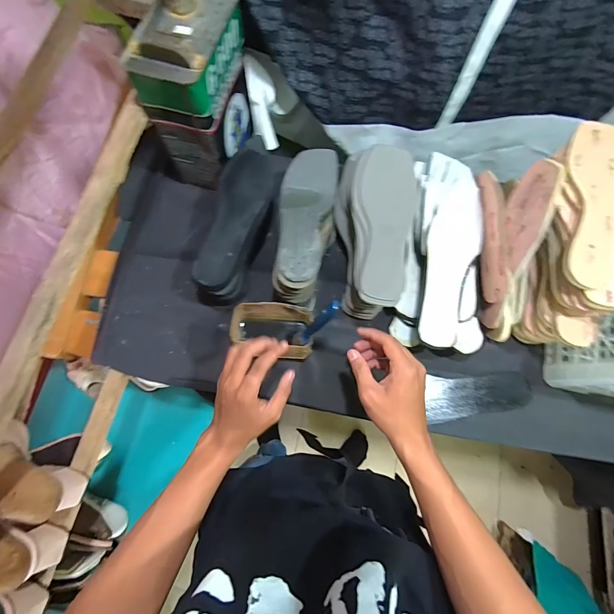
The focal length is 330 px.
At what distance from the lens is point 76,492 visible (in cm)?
49.7

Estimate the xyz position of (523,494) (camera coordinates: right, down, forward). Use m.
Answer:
(0.795, 0.694, 1.278)

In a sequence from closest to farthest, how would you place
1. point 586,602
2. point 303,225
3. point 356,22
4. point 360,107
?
point 303,225 → point 356,22 → point 360,107 → point 586,602

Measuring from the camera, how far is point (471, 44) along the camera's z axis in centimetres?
55.6

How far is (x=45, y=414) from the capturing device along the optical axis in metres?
0.774

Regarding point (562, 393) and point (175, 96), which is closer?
point (175, 96)

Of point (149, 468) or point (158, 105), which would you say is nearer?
point (158, 105)

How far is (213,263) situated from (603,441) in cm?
66.0

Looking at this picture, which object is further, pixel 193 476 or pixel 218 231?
pixel 218 231

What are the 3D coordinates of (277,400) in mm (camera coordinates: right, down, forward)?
(-40, 122, 429)

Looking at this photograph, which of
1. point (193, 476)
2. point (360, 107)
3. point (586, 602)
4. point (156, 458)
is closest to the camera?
point (193, 476)

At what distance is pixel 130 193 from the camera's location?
602 millimetres

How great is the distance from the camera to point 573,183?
1.492ft

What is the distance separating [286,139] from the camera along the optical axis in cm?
88.3

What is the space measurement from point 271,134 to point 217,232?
33.8cm

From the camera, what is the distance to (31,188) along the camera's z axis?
0.753 m

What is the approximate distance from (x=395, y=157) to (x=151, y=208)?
1.455 ft

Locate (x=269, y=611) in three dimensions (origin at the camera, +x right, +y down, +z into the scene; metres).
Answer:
(-0.030, 0.234, 0.253)

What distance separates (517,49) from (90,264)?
83.3 centimetres

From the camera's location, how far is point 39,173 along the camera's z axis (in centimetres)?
76.6

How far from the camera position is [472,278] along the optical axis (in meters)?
0.532

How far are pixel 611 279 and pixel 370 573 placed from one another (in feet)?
1.424

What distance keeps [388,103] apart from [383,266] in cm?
40.0
